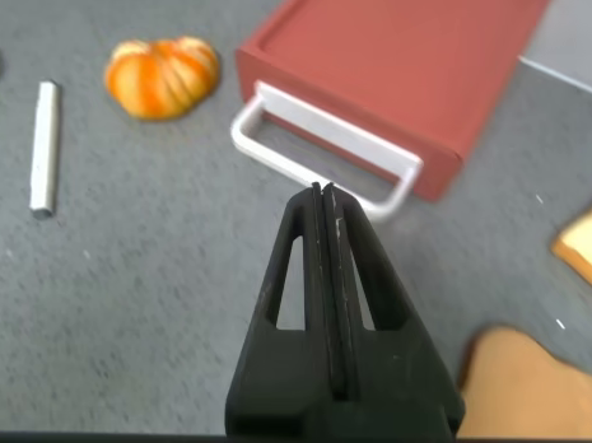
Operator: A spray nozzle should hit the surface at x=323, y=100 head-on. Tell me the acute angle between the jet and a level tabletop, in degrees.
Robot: 5 degrees
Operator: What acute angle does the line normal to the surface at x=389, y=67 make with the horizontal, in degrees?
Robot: 88 degrees
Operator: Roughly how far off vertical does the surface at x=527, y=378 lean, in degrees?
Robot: 89 degrees
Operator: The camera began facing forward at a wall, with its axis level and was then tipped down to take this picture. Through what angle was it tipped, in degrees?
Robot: 65 degrees
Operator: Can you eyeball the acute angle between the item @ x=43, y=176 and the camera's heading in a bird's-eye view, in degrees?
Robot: 11 degrees
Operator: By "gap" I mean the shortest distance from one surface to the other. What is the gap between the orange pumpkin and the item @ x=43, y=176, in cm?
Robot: 5.5 centimetres
